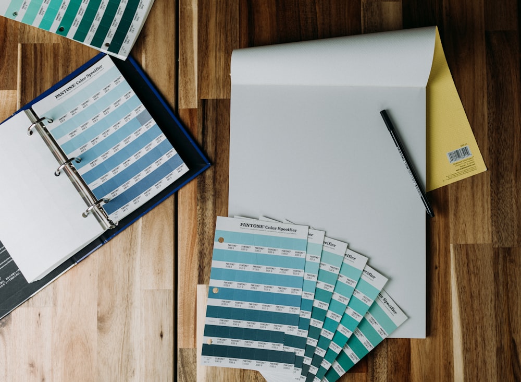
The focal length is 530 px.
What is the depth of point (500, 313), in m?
0.721
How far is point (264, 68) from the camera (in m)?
0.703
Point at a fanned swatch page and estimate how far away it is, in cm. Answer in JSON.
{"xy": [255, 295], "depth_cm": 70.4}
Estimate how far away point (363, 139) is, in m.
0.713
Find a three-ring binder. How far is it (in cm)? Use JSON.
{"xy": [70, 170], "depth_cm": 70.5}
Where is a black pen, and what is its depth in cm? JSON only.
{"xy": [407, 163], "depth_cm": 70.3}
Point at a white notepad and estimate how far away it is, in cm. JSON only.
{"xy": [339, 148], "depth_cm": 71.3}
